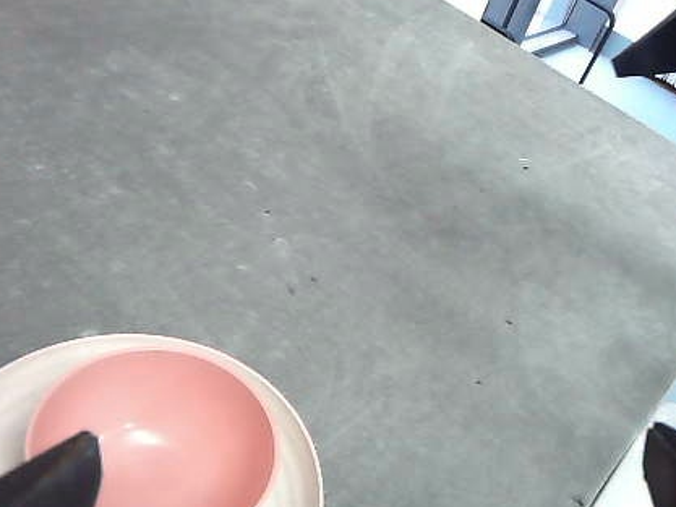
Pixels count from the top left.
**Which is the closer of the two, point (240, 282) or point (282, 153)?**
point (240, 282)

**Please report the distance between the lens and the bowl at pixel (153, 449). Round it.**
about 42 centimeters

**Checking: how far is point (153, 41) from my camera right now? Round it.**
about 78 centimeters

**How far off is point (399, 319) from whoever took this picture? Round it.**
about 56 centimeters

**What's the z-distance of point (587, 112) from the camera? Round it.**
about 96 centimeters

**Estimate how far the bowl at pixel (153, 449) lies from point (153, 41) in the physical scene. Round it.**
about 49 centimeters

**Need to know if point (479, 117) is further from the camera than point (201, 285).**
yep

